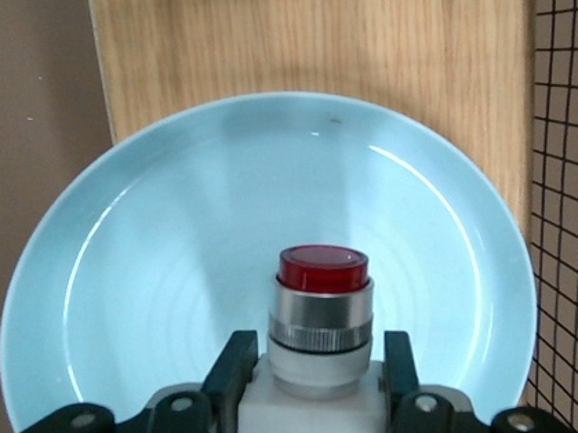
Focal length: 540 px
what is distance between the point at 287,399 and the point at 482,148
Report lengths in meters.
0.118 m

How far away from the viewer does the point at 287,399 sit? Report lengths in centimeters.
Depth: 13.7 cm.

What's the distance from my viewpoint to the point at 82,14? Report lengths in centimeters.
Approximately 31.6 cm.

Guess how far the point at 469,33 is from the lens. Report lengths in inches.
It's about 7.2 in away.

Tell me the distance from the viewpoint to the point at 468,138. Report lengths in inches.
Looks like 7.6 in.

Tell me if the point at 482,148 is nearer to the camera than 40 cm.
yes

